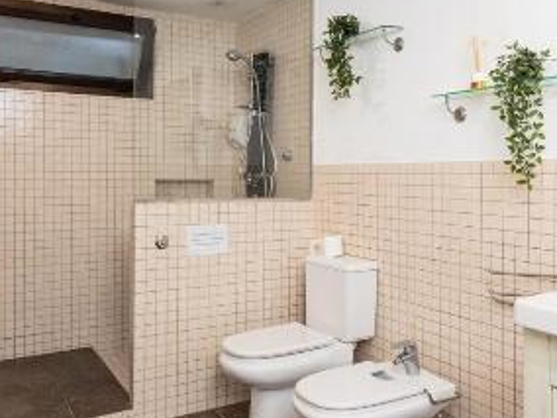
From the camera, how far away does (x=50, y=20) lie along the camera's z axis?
3.50 meters

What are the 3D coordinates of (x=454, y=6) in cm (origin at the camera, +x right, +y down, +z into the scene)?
(72, -83, 225)

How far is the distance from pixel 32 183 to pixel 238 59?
1483 millimetres

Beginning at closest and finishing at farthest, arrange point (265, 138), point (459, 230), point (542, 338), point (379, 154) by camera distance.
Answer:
1. point (542, 338)
2. point (459, 230)
3. point (379, 154)
4. point (265, 138)

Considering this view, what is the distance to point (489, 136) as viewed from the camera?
2118mm

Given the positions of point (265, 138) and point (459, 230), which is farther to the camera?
point (265, 138)

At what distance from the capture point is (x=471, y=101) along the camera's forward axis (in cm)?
218

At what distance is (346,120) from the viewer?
2888 millimetres

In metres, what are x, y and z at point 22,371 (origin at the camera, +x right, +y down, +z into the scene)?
(-1.43, 0.90, 3.38)

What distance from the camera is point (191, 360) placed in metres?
2.90

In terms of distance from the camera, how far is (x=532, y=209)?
197 centimetres

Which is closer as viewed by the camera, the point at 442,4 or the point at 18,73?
the point at 442,4

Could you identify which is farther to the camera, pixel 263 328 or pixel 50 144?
pixel 50 144

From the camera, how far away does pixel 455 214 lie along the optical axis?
2270 mm

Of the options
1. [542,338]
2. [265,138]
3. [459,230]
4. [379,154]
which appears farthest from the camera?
[265,138]

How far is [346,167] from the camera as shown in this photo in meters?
2.89

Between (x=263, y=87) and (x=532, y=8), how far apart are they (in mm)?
1595

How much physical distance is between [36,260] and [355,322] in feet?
6.71

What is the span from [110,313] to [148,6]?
5.99 ft

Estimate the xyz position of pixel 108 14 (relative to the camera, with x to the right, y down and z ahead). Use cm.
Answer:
(-108, -126, 366)

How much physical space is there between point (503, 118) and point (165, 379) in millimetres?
1963

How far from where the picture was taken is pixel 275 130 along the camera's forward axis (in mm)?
3181

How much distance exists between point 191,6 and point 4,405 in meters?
2.23
